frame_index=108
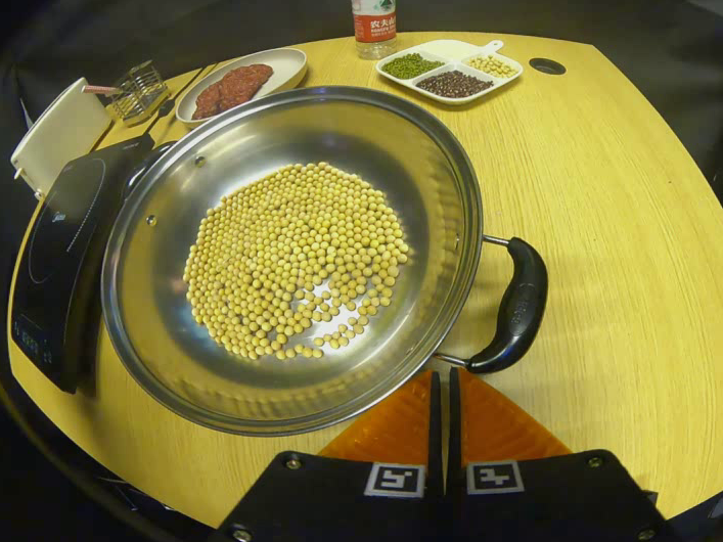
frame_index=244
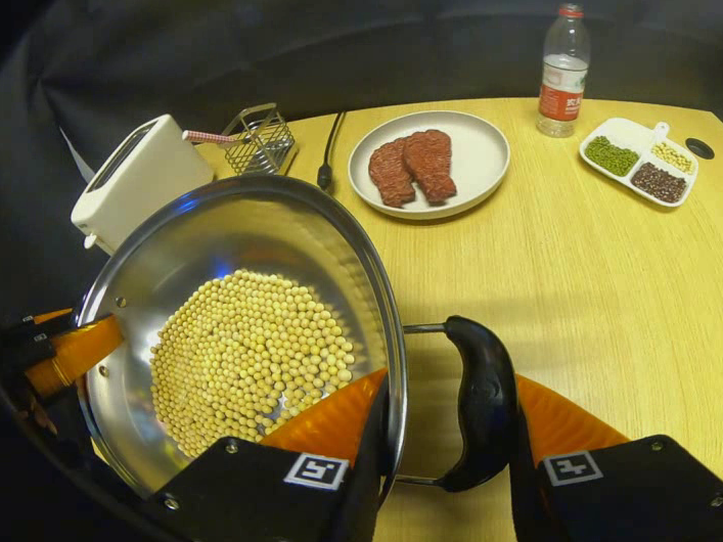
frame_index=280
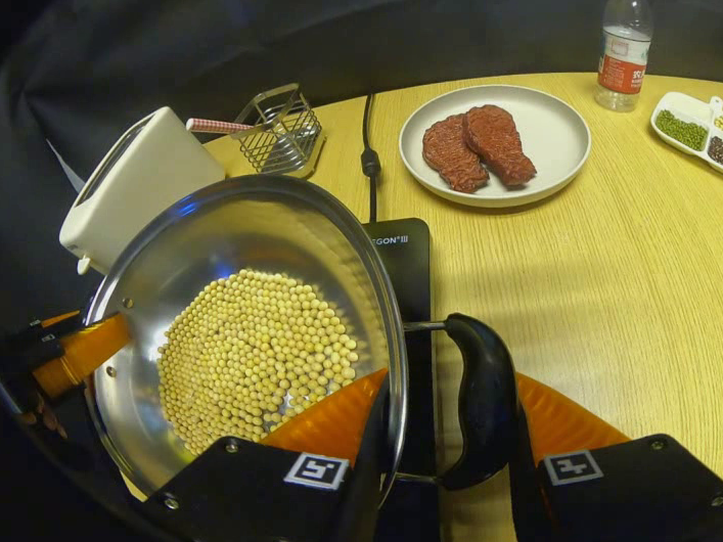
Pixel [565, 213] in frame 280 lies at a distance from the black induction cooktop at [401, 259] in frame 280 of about 16.7 cm.
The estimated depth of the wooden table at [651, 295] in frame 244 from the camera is 22.3 cm.
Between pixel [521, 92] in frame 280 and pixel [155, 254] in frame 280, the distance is 44.3 cm.
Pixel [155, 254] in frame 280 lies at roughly 23.1 cm from the camera.
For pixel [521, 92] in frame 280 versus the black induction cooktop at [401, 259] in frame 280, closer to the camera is the black induction cooktop at [401, 259] in frame 280.
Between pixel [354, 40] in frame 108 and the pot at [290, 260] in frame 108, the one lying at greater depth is pixel [354, 40] in frame 108.
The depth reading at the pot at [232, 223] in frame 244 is 22.3 cm.
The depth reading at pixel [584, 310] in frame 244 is 24.7 cm.
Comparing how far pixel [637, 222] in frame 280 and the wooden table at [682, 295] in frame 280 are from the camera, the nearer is the wooden table at [682, 295] in frame 280.
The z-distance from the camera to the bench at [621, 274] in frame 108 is 18.2 cm.
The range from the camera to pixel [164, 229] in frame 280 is 22.5 cm.
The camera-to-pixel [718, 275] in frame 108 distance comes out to 15.1 cm.
